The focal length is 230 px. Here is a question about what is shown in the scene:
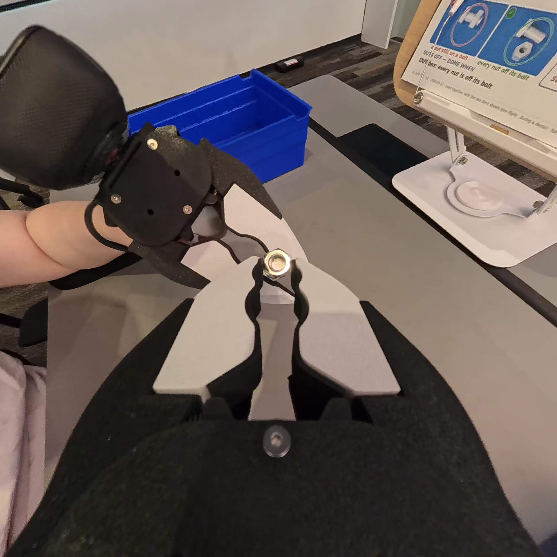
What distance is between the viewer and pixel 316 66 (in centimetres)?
243.4

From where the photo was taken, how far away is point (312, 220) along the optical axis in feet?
1.287

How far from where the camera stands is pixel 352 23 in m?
2.530

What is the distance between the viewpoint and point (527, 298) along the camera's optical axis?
11.45 inches

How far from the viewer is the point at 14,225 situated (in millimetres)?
272

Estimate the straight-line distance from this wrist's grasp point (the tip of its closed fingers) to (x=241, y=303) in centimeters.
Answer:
5.6

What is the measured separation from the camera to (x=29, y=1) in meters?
1.559

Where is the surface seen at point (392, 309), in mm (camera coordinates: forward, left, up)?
(301, -148, -40)

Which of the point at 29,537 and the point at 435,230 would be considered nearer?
the point at 29,537

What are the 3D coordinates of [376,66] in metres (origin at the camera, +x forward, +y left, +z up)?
(2.306, -0.966, 2.094)

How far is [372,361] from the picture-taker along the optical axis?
7.0 cm

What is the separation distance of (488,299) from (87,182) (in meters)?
0.404

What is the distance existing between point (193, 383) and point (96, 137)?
0.285ft

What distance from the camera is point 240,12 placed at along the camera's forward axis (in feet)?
6.773

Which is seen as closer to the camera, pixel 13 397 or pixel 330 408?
pixel 330 408

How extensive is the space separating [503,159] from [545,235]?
5.464ft

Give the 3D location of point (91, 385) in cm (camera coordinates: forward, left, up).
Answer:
(29.3, 23.5, -13.5)

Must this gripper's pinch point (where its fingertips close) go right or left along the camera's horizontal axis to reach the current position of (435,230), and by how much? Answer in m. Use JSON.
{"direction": "right", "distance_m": 0.238}

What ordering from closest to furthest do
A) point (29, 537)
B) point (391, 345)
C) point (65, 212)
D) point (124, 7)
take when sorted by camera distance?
point (29, 537), point (391, 345), point (65, 212), point (124, 7)

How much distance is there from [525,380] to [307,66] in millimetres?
3234

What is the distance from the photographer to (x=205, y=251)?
0.163 meters

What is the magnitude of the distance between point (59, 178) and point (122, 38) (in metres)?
2.831

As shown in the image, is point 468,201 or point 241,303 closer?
point 241,303

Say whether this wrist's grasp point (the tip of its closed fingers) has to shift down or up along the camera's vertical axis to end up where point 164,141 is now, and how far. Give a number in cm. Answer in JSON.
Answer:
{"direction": "up", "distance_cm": 7.5}

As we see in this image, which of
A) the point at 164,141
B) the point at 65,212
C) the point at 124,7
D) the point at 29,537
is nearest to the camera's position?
the point at 29,537

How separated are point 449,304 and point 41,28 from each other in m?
0.381

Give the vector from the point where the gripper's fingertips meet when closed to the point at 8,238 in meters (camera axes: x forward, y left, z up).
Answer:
(0.122, 0.305, 0.035)
